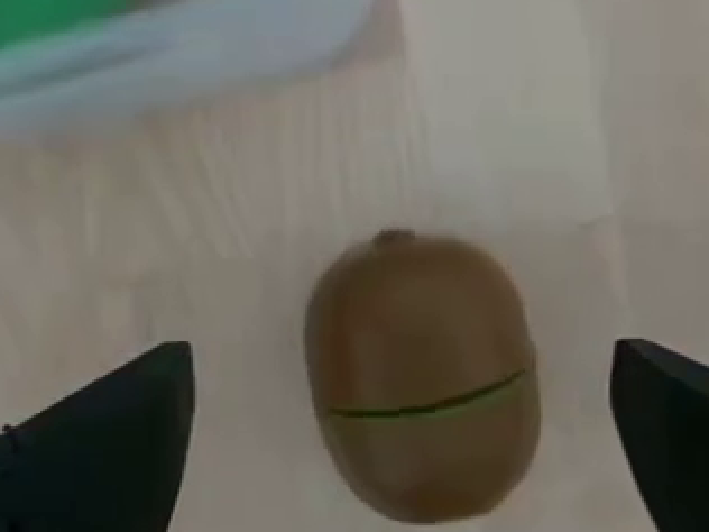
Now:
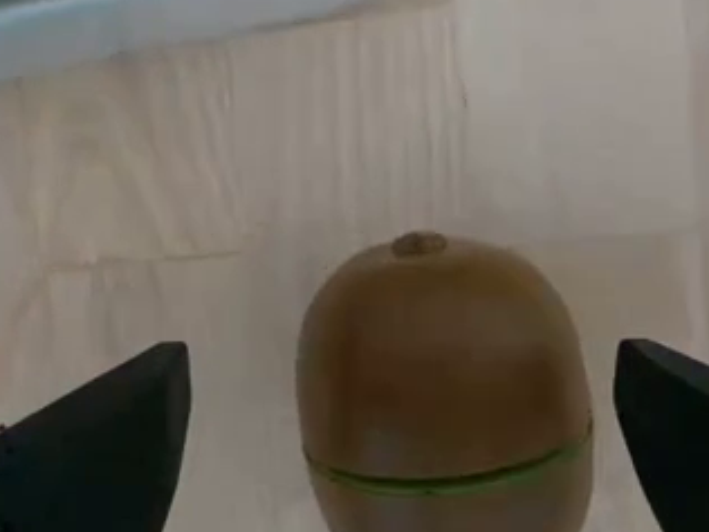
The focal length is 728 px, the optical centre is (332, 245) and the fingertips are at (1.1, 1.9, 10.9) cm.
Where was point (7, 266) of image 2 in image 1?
[64, 283]
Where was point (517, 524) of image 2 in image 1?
[478, 434]
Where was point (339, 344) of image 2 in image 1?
[334, 316]
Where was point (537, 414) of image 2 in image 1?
[494, 356]
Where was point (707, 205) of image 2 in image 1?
[620, 195]
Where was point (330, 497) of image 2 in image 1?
[335, 434]
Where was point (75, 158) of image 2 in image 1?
[115, 193]
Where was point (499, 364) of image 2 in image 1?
[461, 322]
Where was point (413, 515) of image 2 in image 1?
[402, 437]
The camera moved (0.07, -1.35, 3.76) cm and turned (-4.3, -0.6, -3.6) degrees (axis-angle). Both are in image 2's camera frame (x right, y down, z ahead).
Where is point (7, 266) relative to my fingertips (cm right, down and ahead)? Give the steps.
Match in image 1: (64, 283)
Lens distortion: small
With the camera's turn undone = (64, 283) rotated by (4.3, 0.6, 3.6) degrees = (73, 212)
Shift in x = 73 - 7 = 66 px
Pixels from centre = 73 - 332 = -259 px
Depth = (focal length × move right - pixels from centre × move ahead) / shift = (728 × 0.07 - (-259) × 3.76) / 66 = (50.96 - (-973.84)) / 66 = 1024.8 / 66 = 15.5 cm
Right of the camera = (x - centre x) × depth / focal length = (7 - 332) × 15.5 / 728 = -6.9 cm
Down from the camera = (y - centre y) × depth / focal length = (266 - 245) × 15.5 / 728 = 0.4 cm
From the fingertips = (right, down, depth) - fingertips = (-6.9, 0.4, 15.5) - (1.1, 1.9, 10.9) = (-8.0, -1.5, 4.6) cm
Between the fingers? no
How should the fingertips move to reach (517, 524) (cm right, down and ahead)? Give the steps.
Match in image 1: (478, 434)
Lens distortion: small
With the camera's turn undone = (478, 434) rotated by (4.3, 0.6, 3.6) degrees = (473, 386)
Shift in y = 386 - 524 = -138 px
Pixels from centre = 386 - 245 = 141 px
Depth = (focal length × move down - pixels from centre × move ahead) / shift = (728 × (-1.35) - 141 × 3.76) / (-138) = (-982.8 - 530.16) / (-138) = -1512.96 / (-138) = 11.0 cm
Right of the camera = (x - centre x) × depth / focal length = (517 - 332) × 11.0 / 728 = 2.8 cm
Down from the camera = (y - centre y) × depth / focal length = (524 - 245) × 11.0 / 728 = 4.2 cm
From the fingertips = (right, down, depth) - fingertips = (2.8, 4.2, 11.0) - (1.1, 1.9, 10.9) = (1.7, 2.3, 0.1) cm
Between the fingers? no
